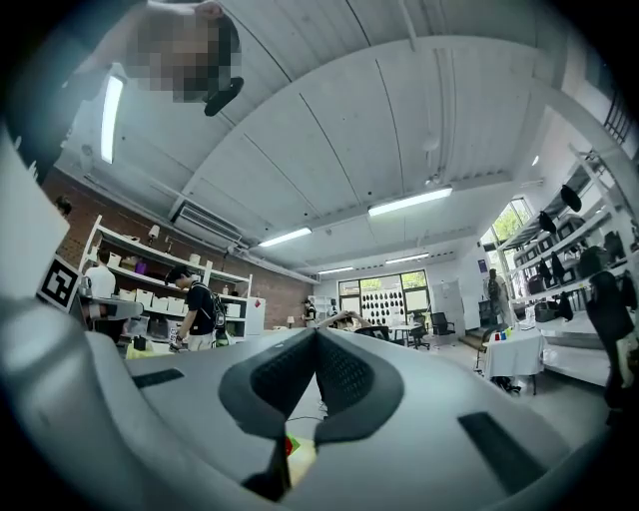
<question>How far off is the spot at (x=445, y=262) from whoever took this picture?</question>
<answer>4.50 m</answer>
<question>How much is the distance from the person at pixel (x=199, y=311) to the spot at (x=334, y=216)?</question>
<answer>2.51 m</answer>
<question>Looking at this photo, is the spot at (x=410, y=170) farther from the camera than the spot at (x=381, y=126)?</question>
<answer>yes</answer>
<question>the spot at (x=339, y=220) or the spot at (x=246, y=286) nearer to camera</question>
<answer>the spot at (x=339, y=220)</answer>
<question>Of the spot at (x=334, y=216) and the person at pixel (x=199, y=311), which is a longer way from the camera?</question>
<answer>the spot at (x=334, y=216)</answer>
